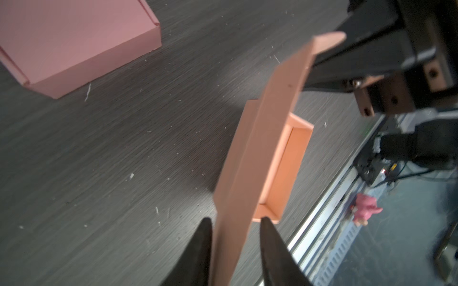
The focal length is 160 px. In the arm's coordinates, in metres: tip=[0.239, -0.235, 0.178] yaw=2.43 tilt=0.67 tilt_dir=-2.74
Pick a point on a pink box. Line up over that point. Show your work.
Pink box: pixel (65, 42)
Where the gripper would land: (197, 185)
Error right in the picture ≈ -0.150 m
Error up in the picture ≈ 0.154 m
Picture right, in the arm's axes = (cos(yaw), sin(yaw)) = (cos(2.43), sin(2.43)) = (-0.757, 0.653)
Picture up, in the arm's axes = (-sin(yaw), cos(yaw)) = (-0.653, -0.757)
Move = error right × picture right + error up × picture up = -0.150 × (-0.757, 0.653) + 0.154 × (-0.653, -0.757) = (0.013, -0.215) m
New position = tip + move = (0.239, -0.235) + (0.013, -0.215) = (0.252, -0.450) m
Length of the move = √(0.013² + (-0.215)²) = 0.215 m
Already lined up (within 0.02 m)? 0.215 ≥ 0.02, so no
